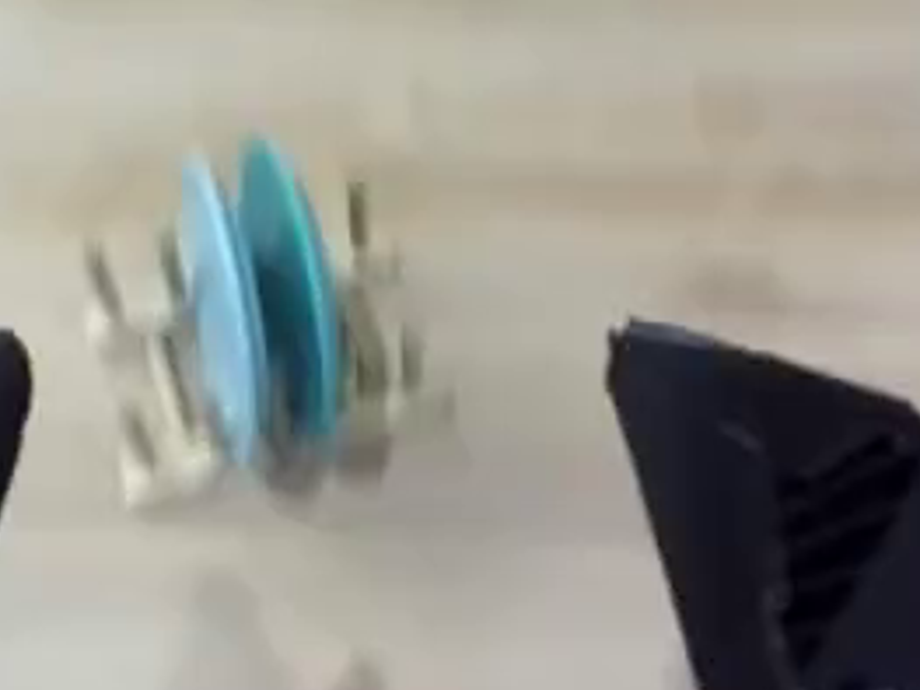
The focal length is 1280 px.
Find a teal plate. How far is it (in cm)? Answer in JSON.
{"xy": [281, 232], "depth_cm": 42.1}
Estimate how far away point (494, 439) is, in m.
0.492
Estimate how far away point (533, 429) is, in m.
0.493
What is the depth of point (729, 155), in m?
0.551
